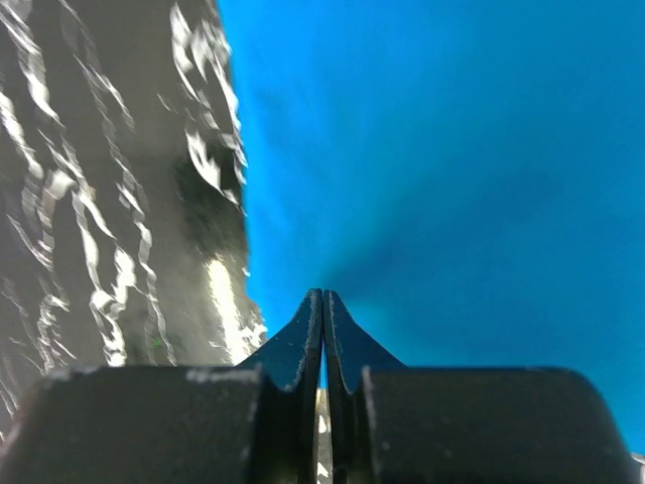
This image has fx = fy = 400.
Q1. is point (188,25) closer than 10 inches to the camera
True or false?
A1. True

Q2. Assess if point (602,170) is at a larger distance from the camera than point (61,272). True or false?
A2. False

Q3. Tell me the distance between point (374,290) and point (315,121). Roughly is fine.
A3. About 3 inches

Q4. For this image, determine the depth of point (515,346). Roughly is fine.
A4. About 6 inches

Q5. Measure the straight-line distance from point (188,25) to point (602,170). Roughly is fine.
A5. About 7 inches

